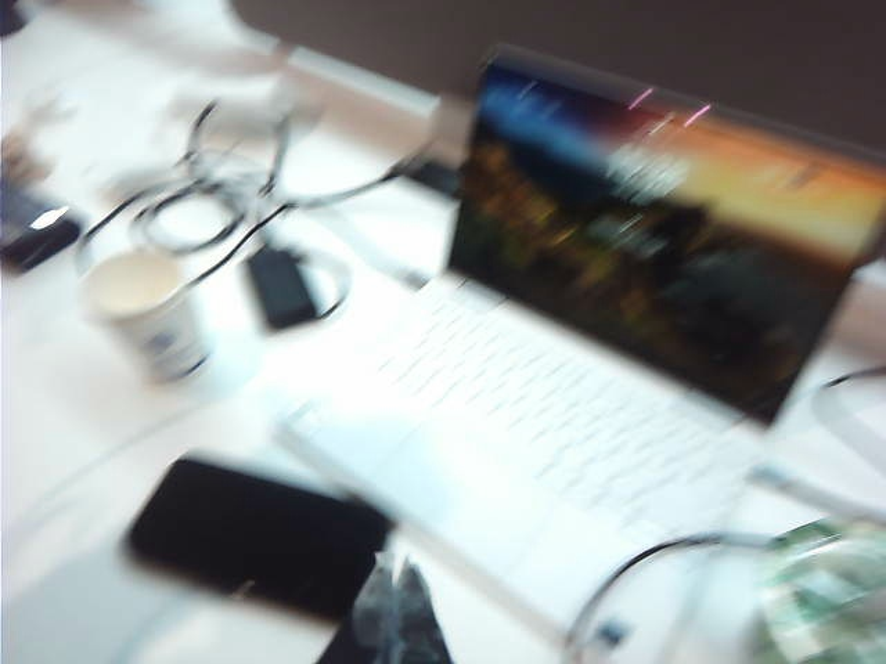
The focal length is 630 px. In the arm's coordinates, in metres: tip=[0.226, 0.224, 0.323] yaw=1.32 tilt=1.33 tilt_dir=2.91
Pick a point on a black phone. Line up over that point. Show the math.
Black phone: at (256, 533)
Where the gripper would land: below the image
Gap right in the image ≈ -0.141 m
Gap up in the image ≈ 0.152 m
Image right, in the arm's axes = (cos(yaw), sin(yaw)) = (cos(1.32), sin(1.32)) = (0.248, 0.969)
Image up, in the arm's axes = (-sin(yaw), cos(yaw)) = (-0.969, 0.248)
Move = gap right · image right + gap up · image up = -0.141 · (0.248, 0.969) + 0.152 · (-0.969, 0.248) = (-0.182, -0.099) m
Goal = tip + move = (0.226, 0.224) + (-0.182, -0.099) = (0.044, 0.125) m
Distance to move = √((-0.182)² + (-0.099)²) = 0.207 m
Lined up before moving (within 0.02 m)? 0.207 ≥ 0.02, so no
